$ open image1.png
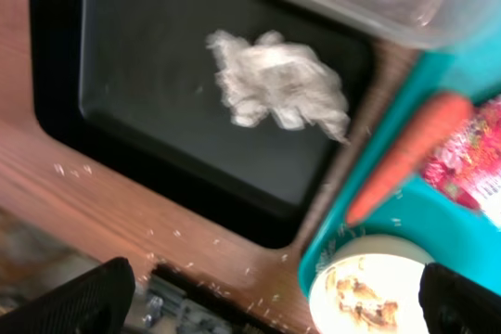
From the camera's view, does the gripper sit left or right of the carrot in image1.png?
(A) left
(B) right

(A)

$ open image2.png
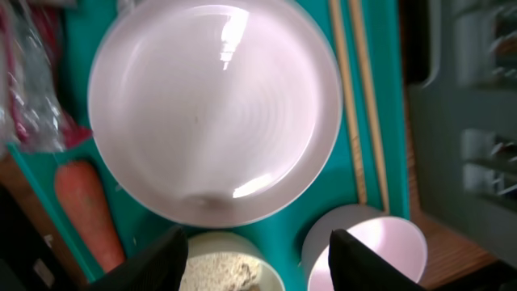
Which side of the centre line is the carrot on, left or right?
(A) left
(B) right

(A)

